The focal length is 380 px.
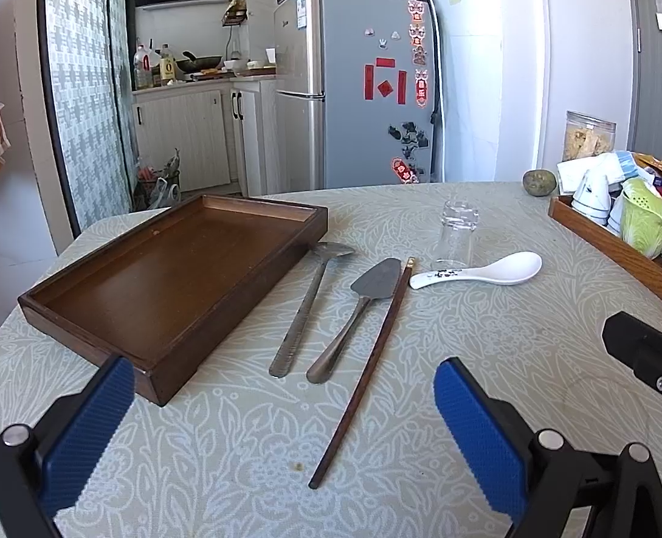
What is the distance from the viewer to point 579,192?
0.447 m

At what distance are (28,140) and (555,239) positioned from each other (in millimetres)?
868

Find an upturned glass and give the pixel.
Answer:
[457,228]

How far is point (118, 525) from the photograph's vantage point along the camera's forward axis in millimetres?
126

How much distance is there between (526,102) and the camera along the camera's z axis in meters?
0.850

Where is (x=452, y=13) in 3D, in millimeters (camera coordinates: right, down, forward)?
(382, -727, 862)

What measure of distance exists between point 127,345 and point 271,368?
0.344ft

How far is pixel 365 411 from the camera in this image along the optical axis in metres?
0.205

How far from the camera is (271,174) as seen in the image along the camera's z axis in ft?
4.500

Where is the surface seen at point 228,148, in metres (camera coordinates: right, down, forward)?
(-0.600, -0.720, 2.076)

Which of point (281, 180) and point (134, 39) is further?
point (134, 39)

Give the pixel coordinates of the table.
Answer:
[223,505]

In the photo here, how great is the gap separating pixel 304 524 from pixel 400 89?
103.6cm

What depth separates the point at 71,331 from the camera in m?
0.209

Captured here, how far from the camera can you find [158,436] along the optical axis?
178mm

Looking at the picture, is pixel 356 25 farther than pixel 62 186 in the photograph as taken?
Yes

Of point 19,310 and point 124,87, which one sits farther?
point 124,87

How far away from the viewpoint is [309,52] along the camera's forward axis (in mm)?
829

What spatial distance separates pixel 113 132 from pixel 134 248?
4.578 ft
